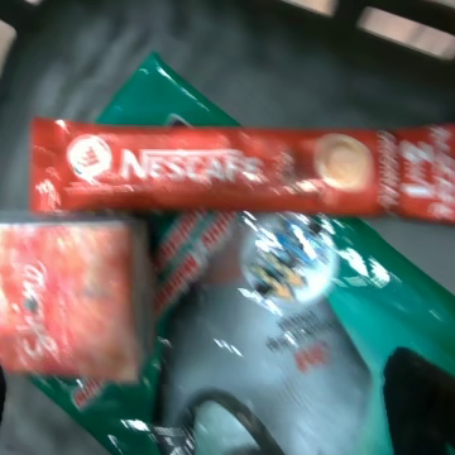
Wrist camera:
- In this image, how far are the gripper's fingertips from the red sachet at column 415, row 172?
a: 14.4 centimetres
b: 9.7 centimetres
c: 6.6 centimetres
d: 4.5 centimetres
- b
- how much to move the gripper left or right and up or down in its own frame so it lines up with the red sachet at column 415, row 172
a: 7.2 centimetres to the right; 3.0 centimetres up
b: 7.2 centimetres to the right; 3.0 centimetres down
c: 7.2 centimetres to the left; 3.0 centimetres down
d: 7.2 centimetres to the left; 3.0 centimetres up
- a
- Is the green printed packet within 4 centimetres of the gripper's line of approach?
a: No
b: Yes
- a
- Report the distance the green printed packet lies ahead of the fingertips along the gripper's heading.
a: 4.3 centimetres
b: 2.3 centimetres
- a
